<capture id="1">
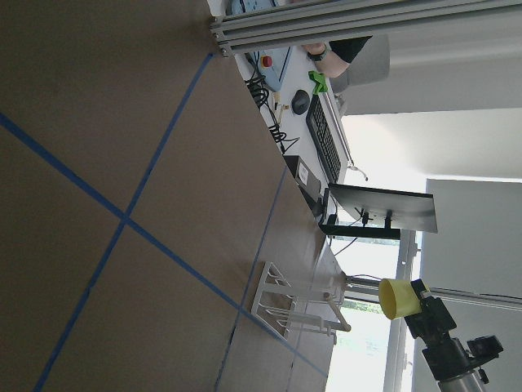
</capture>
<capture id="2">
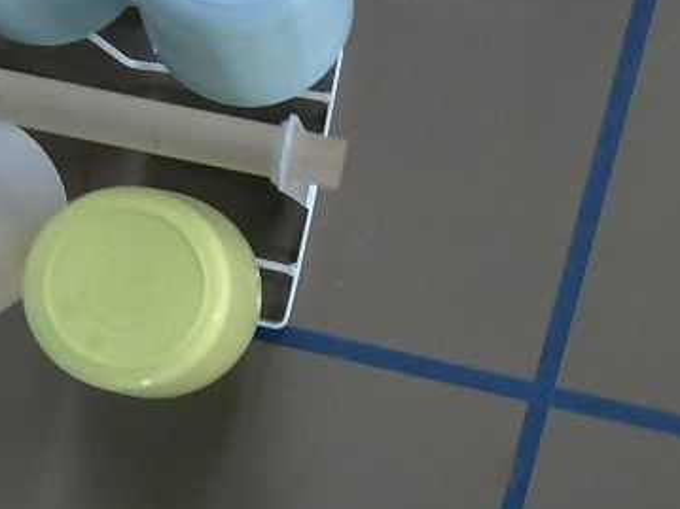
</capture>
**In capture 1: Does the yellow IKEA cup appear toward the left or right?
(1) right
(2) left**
1

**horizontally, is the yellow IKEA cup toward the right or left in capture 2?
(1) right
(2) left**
2

